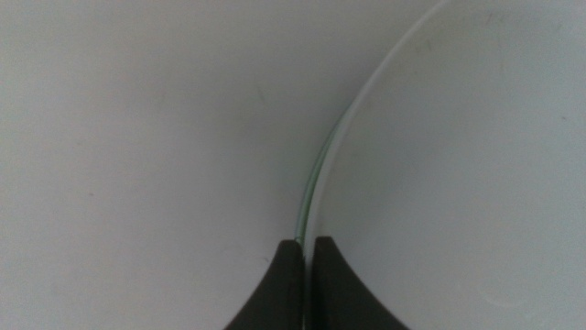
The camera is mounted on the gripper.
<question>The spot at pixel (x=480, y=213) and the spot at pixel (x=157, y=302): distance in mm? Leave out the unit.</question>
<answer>136</answer>
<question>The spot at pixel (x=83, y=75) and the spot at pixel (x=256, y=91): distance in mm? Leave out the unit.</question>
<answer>66</answer>
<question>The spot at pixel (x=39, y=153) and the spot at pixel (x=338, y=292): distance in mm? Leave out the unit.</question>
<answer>127</answer>
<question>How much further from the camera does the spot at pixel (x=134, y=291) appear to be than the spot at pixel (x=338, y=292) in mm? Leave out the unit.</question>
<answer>78</answer>
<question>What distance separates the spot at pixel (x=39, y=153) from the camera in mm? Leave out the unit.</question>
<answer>154</answer>
